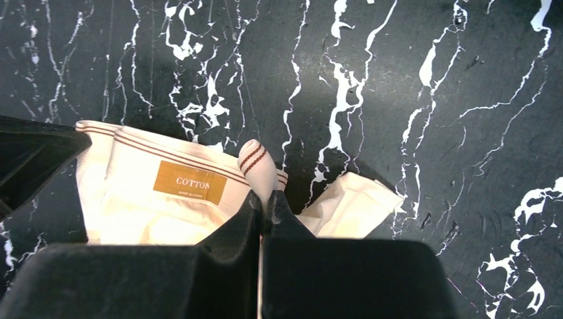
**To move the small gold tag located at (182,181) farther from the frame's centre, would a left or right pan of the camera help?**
Right.

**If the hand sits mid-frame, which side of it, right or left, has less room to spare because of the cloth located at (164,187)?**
Left.

